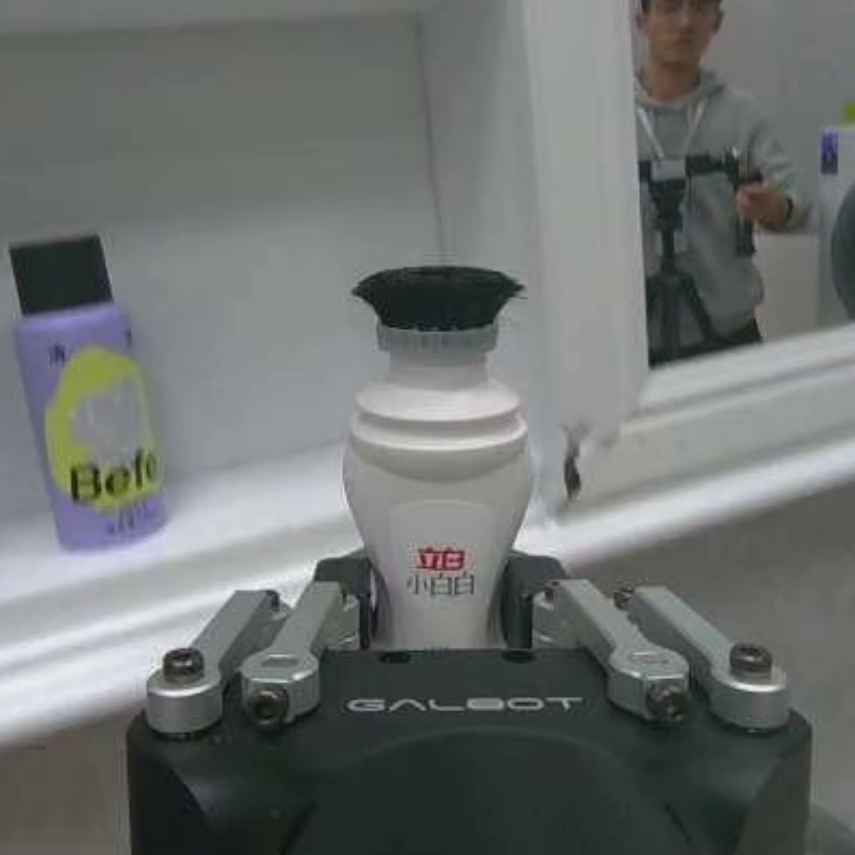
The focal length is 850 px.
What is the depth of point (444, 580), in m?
0.184
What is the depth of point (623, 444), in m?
0.364
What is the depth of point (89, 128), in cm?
37.3
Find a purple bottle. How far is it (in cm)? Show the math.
Position in the image: (80, 375)
Endpoints: (55, 242), (116, 544)
Apparent size = sqrt((116 - 55)^2 + (544 - 242)^2) = 308 px
True size ≈ 12.0 cm
Depth = focal length * true size / apparent size = 850 * 12.0 / 308 = 33.1 cm
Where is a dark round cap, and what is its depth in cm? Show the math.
Position in the image: (61, 274)
Endpoints: (16, 281), (103, 266)
Apparent size = sqrt((103 - 16)^2 + (281 - 266)^2) = 88 px
True size ≈ 3.2 cm
Depth = focal length * true size / apparent size = 850 * 3.2 / 88 = 30.9 cm
